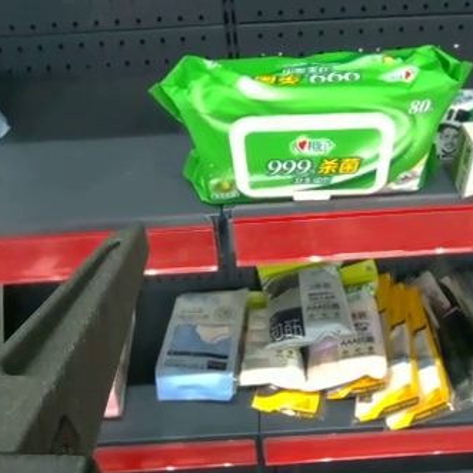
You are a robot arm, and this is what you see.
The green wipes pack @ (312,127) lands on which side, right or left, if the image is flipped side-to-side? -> Left
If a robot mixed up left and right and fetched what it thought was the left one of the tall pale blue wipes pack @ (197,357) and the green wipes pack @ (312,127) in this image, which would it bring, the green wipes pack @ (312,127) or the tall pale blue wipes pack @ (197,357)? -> The green wipes pack
